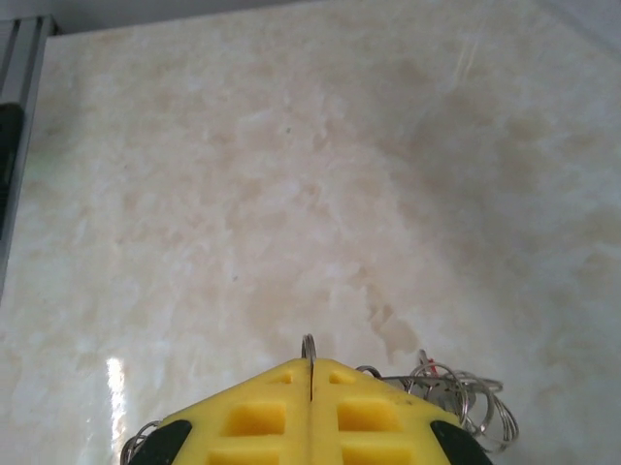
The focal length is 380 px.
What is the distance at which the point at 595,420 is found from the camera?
9.53 inches

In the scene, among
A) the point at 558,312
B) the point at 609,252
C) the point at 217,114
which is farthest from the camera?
the point at 217,114

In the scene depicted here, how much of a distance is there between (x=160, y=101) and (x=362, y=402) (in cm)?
44.2

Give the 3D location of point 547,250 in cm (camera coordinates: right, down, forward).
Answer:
(19.8, 1.2, 31.6)

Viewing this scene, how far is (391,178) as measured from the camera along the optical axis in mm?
362

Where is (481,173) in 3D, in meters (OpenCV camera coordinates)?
(0.165, -0.061, 0.367)

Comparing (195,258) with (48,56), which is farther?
(48,56)

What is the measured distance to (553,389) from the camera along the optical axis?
9.96 inches

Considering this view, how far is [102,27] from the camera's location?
1.873 feet

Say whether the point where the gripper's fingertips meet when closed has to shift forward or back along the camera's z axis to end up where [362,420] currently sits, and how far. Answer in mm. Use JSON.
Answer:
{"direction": "back", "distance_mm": 21}

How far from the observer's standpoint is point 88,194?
0.350m

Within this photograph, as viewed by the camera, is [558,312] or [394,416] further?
[558,312]

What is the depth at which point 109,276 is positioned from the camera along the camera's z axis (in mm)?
301

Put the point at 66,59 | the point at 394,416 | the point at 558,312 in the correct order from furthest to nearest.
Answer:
the point at 66,59, the point at 558,312, the point at 394,416

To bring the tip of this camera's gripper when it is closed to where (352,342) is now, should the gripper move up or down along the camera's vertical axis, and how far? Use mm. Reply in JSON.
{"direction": "down", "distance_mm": 40}

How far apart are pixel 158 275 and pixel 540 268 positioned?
30.7cm

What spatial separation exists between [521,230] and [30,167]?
0.463 m

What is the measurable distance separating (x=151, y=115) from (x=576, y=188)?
1.436 ft

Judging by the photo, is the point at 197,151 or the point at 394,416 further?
the point at 197,151

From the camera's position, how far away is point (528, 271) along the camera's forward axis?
0.305 metres

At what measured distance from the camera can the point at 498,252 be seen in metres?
0.315

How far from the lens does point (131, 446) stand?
0.762 feet

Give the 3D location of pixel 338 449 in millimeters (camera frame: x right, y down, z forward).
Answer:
(4, 32, 56)

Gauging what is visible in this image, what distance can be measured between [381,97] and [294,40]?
16.3 centimetres

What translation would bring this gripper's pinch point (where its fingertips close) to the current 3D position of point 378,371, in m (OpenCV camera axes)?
(0.046, 0.057, 0.167)

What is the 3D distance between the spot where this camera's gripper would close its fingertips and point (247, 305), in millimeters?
201

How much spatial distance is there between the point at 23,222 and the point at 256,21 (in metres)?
0.398
